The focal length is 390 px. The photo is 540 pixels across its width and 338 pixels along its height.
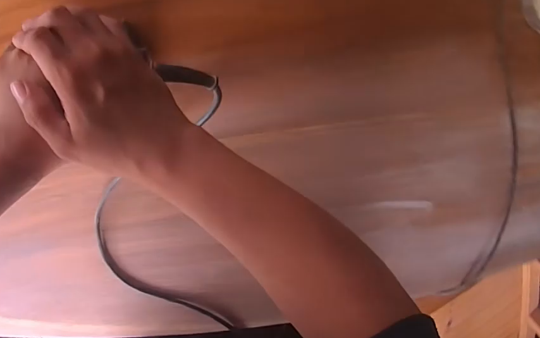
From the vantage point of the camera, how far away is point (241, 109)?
0.410 m

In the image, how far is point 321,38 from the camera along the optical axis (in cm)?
40.4

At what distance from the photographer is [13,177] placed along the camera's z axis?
0.214 meters

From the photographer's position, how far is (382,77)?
0.424 meters

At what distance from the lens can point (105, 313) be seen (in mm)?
429

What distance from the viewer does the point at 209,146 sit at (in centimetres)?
25.5

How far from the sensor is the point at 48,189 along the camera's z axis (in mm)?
397

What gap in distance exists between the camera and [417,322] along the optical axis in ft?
0.819

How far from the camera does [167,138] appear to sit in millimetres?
242
